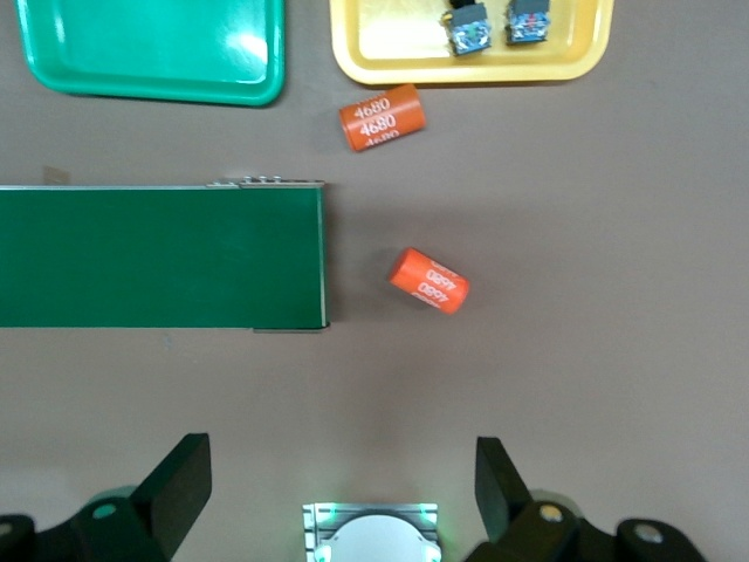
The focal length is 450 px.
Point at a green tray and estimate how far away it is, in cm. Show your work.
Pixel: (214, 52)
Edges: (25, 52), (283, 52)
Size in pixels = 283 − 25 = 258 px
Actual size ≈ 25.3 cm
Distance = focal length × actual size ÷ size in pixels = 450 × 25.3 ÷ 258 = 44.1 cm
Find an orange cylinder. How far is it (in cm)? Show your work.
Pixel: (417, 274)
Edges: (395, 262), (462, 300)
Size in pixels = √((462 − 395)² + (300 − 262)²) = 77 px
Actual size ≈ 8.6 cm
Distance = focal length × actual size ÷ size in pixels = 450 × 8.6 ÷ 77 = 50.3 cm
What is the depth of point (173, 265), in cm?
46.2
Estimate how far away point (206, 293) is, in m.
0.472
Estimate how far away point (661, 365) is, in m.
0.574
